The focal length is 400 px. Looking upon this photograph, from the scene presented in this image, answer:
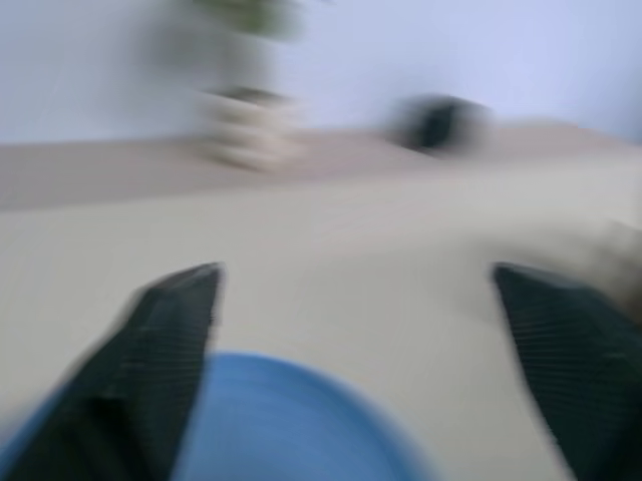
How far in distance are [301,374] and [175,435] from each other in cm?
14.1

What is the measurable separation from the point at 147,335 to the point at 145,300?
0.033 ft

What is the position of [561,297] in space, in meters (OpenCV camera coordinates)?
(0.045, 0.011, 0.074)

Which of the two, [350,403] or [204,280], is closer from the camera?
[204,280]

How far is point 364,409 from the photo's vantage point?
0.636ft

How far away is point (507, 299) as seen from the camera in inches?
3.77

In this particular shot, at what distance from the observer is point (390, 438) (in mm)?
182

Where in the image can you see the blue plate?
(292, 426)

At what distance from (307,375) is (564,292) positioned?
0.515 ft

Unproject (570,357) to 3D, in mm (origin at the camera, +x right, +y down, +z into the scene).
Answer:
(45, 21, 72)

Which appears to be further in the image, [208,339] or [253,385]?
[253,385]

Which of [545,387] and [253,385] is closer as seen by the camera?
[545,387]

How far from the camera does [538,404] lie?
0.269ft

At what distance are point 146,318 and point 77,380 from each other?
1.3 cm

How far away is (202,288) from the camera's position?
90 millimetres

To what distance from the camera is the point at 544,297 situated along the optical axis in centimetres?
8.0

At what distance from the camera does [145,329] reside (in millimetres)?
65

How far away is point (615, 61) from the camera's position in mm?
832
